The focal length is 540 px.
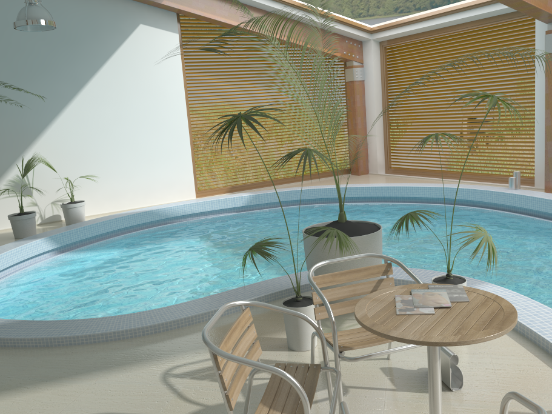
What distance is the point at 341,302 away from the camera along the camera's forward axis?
3215 millimetres

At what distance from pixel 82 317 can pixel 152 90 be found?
5869 millimetres

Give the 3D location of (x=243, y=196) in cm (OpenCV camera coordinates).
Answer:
(-64, -21, 1050)

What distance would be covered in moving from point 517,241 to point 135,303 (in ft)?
15.8

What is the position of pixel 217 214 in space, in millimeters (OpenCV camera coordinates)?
(-1133, 142, 10477)

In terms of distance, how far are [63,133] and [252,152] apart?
9.32 metres

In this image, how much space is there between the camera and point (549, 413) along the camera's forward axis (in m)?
2.78

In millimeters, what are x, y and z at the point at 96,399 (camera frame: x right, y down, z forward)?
(-1104, 1178, 3307)

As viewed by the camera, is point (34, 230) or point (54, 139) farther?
point (54, 139)

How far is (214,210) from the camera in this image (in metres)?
10.4

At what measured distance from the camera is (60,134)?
9.54 m

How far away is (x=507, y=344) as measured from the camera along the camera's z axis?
141 inches

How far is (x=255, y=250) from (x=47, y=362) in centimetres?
172

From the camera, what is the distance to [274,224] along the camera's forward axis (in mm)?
9222

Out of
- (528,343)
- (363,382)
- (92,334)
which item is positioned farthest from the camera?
(92,334)

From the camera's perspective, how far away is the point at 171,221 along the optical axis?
33.0 feet

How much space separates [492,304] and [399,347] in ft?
2.10

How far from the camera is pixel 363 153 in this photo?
1267 centimetres

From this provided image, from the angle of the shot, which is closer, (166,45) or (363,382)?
(363,382)

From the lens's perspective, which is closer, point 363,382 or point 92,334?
point 363,382

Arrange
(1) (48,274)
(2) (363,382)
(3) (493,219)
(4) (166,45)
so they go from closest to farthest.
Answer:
(2) (363,382), (1) (48,274), (3) (493,219), (4) (166,45)

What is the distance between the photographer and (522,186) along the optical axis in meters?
9.32

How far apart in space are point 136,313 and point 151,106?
6.57 meters
